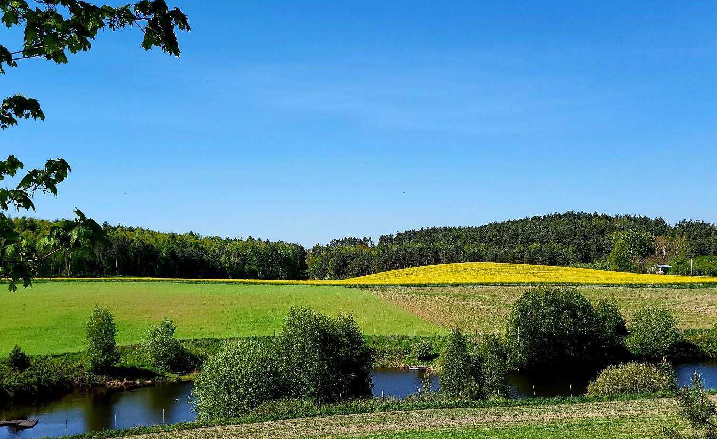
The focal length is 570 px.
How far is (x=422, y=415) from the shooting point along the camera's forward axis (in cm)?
2936

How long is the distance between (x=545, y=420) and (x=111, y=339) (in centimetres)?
3350

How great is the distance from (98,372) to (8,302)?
913 inches

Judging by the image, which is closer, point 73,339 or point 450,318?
point 73,339

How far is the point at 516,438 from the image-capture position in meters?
23.9

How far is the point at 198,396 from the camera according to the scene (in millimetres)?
33292

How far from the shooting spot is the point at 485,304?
69296mm

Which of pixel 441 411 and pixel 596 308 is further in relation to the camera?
pixel 596 308

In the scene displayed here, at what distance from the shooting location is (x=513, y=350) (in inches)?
1943

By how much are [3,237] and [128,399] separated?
40.0m

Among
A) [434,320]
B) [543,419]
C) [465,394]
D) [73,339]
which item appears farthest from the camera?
[434,320]

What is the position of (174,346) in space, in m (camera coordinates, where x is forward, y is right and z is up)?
(47.33, -15.74, -10.80)

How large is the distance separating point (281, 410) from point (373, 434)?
7699 millimetres

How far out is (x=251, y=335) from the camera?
54.8 m

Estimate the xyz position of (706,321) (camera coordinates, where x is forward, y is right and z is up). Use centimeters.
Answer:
(6025, 3388, -1000)

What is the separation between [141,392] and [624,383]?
1286 inches

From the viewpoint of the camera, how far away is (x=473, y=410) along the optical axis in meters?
30.7

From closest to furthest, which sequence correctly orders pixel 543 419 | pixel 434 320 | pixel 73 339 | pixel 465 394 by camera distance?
1. pixel 543 419
2. pixel 465 394
3. pixel 73 339
4. pixel 434 320

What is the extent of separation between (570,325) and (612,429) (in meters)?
25.8

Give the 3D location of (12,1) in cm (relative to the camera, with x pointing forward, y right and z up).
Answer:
(404, -263, 165)

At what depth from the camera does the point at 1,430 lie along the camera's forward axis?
1269 inches

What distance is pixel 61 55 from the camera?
4.26 metres
